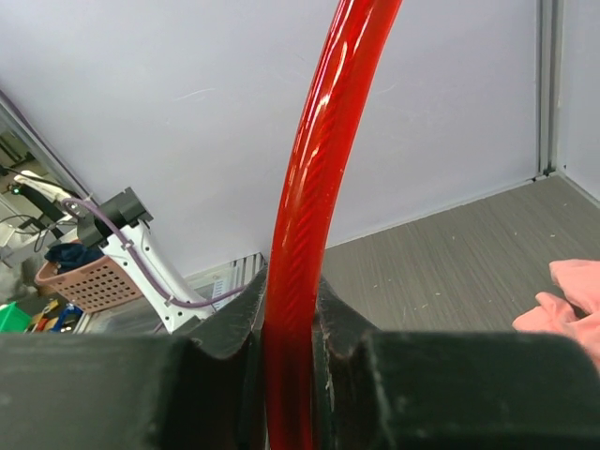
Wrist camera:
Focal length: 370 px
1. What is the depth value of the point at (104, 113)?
0.761 meters.
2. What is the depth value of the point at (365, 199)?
0.899 meters.
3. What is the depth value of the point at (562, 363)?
0.033 meters.
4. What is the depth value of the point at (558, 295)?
0.599 meters.
